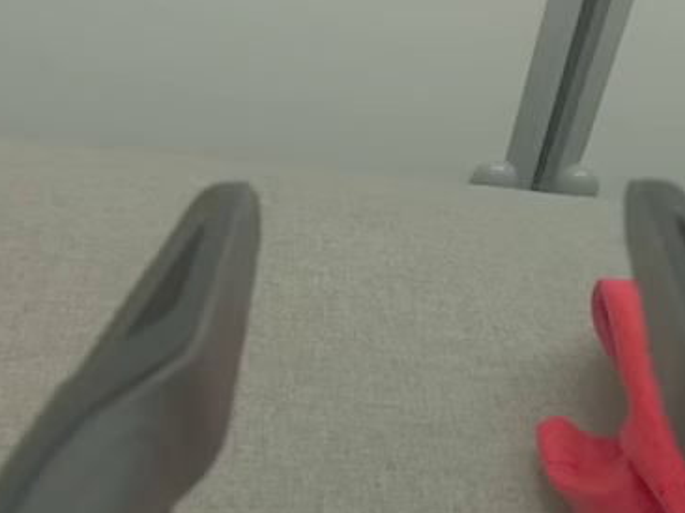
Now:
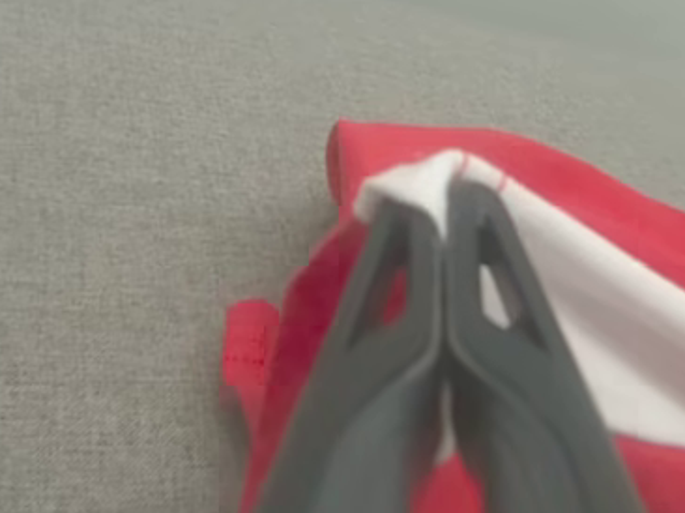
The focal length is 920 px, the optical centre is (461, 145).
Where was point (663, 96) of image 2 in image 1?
out of view
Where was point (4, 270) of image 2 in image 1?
[373, 397]
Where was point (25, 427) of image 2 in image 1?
[401, 496]
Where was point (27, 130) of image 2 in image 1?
[372, 306]
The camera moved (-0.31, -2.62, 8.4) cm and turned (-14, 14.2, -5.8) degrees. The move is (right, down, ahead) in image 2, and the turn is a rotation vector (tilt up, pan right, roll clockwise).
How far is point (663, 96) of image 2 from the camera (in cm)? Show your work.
Match in image 1: out of view, so can't triangulate
Depth by eye ≈ 44.7 cm
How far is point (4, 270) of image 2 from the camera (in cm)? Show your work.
Match in image 1: (373, 397)
Lens distortion: small
Without the rotation = (373, 397) rotated by (14, -14.2, 5.8) degrees = (124, 151)
Disparity in x = 124 - 4 = 120 px
Pixels from centre = 124 - 461 = -337 px
Depth = (focal length * move right - pixels from centre * move ahead) / disparity = (920 * (-0.31) - (-337) * 8.4) / 120 = (-285.2 - (-2830.8)) / 120 = 2545.6 / 120 = 21.2 cm
